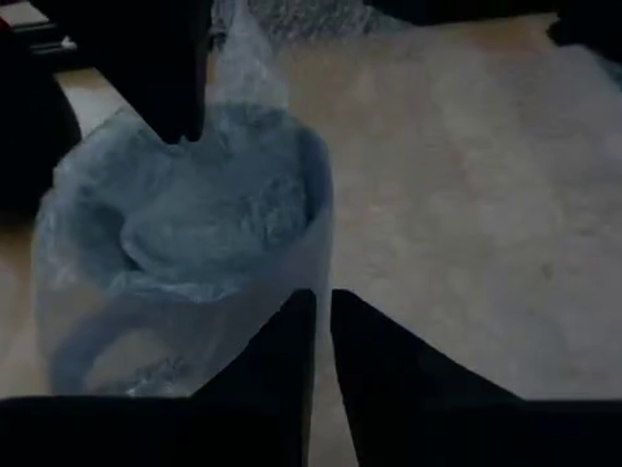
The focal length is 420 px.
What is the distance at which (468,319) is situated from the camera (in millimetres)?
206

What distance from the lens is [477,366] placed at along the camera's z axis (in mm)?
191

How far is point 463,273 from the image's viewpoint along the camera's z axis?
22.2cm

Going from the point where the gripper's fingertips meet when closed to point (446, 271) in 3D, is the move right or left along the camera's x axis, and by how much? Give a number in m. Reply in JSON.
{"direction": "right", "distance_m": 0.067}

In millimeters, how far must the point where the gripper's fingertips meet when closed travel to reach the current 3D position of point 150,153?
77

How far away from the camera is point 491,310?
208 mm

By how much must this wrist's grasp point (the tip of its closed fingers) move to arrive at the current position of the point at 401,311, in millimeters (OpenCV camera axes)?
(41, 19, 101)

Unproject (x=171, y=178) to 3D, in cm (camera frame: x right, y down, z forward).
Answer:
(-4.6, -1.8, 13.7)

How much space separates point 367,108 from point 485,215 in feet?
0.401

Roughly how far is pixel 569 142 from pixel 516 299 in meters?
0.127

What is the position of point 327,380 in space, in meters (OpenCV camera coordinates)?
(0.007, 0.067, 0.190)

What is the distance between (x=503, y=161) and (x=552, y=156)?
0.030 m

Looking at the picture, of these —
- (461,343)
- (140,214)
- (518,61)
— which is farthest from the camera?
(518,61)

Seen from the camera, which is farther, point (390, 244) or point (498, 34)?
point (498, 34)

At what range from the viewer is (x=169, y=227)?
0.131 m

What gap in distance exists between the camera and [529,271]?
0.220 m

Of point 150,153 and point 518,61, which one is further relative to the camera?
point 518,61

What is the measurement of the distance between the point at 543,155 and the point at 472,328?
0.134 metres

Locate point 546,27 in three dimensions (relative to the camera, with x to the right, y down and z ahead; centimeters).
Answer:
(19.2, -16.9, 35.6)

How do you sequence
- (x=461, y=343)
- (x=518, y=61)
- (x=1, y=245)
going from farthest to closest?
(x=518, y=61) > (x=1, y=245) > (x=461, y=343)

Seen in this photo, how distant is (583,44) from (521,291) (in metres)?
0.240

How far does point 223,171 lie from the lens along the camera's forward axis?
13.9cm

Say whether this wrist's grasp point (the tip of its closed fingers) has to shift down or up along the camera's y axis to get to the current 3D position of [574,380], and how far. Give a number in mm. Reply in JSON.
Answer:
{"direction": "down", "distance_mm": 43}

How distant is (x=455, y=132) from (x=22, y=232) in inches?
11.76

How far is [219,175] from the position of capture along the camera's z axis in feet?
0.455

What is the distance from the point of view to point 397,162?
0.276 meters
